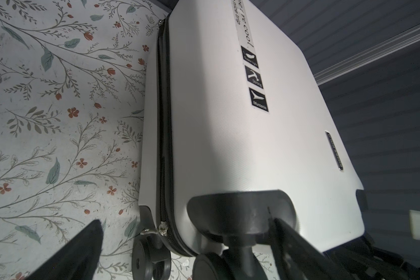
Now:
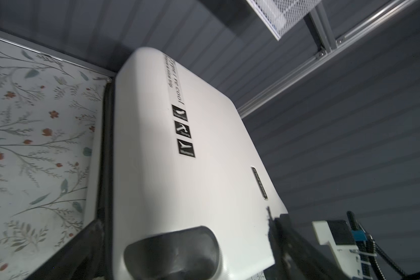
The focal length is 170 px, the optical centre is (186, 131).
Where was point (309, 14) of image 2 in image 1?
out of view
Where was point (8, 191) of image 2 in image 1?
[119, 99]
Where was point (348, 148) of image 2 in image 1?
out of view
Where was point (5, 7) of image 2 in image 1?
out of view
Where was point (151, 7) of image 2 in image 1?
out of view
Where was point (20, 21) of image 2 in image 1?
out of view
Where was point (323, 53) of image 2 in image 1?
out of view
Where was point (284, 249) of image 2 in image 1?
on the gripper
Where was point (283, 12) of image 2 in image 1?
out of view
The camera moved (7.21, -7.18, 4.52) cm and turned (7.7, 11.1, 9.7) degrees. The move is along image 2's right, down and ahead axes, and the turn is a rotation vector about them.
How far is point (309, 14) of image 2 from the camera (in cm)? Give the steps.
Match in image 1: out of view, so can't triangulate
Depth ≈ 48.4 cm
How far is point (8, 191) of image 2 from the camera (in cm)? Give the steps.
Match in image 1: (119, 99)
Lens distortion: small
Corrected for the turn = (119, 99) rotated by (-7.7, -11.1, -9.7) degrees = (75, 136)
Shift in x = 75 - 8 = 67 px
Pixels from centre = 75 - 186 = -111 px
Depth = (focal length · move right - pixels from centre · move ahead) / shift = (170 · 7.21 - (-111) · 4.52) / 67 = (1225.7 - (-501.72)) / 67 = 1727.42 / 67 = 25.8 cm
